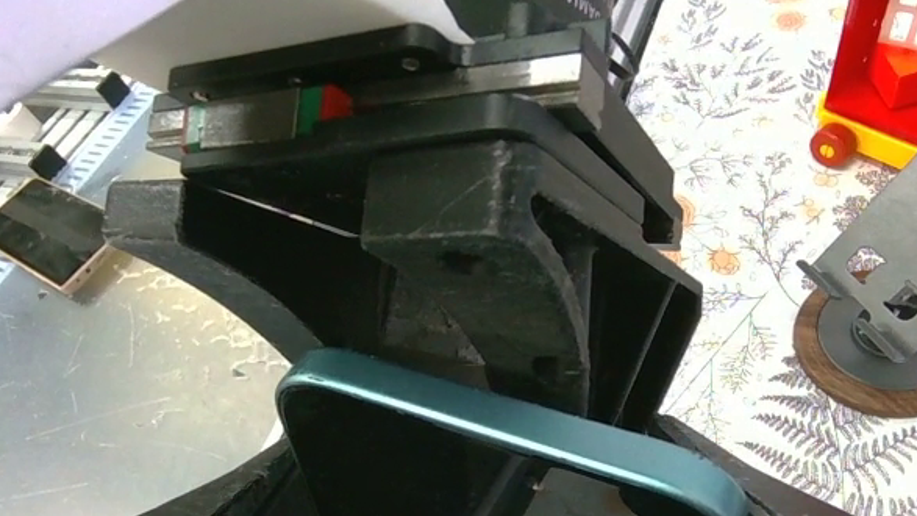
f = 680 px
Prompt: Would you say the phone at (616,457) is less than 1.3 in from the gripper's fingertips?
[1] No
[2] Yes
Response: [1] No

